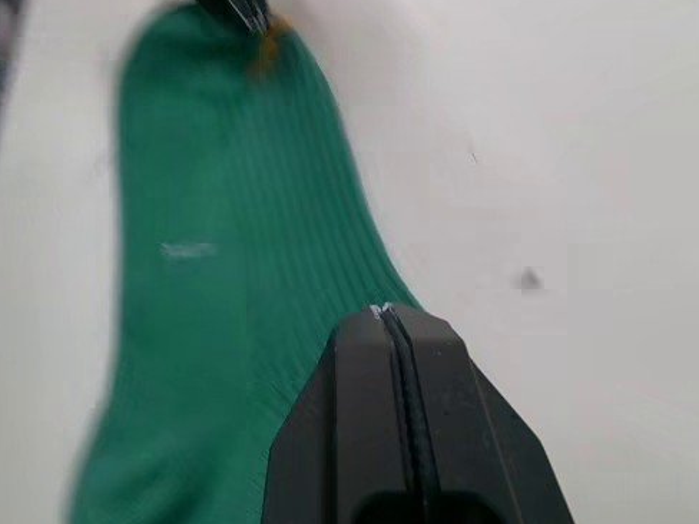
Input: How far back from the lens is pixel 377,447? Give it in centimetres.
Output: 6.1 centimetres
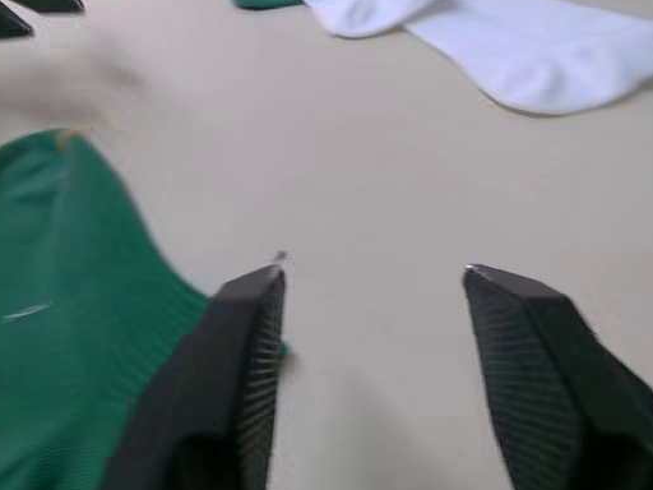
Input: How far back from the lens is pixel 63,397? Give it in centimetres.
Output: 16.6 centimetres
